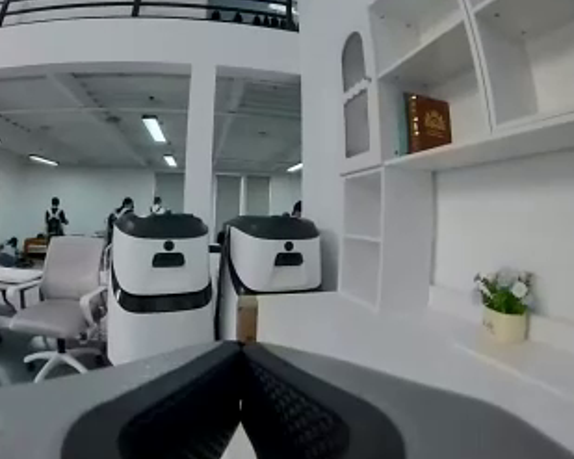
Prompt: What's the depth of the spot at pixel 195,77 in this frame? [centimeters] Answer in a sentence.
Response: The estimated depth of the spot at pixel 195,77 from the camera is 202.8 cm.

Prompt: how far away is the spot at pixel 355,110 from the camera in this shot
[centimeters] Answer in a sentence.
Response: The estimated depth of the spot at pixel 355,110 from the camera is 105.2 cm.

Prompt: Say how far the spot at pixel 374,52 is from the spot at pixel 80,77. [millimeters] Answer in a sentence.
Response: The distance separating the spot at pixel 374,52 and the spot at pixel 80,77 is roughly 2991 mm.

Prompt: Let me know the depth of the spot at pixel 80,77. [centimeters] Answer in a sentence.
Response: The spot at pixel 80,77 lies at roughly 224.1 cm from the camera.

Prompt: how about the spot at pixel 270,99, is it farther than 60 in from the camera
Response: Yes.

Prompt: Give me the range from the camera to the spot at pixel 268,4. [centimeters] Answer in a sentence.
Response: The range from the camera to the spot at pixel 268,4 is 236.9 cm.

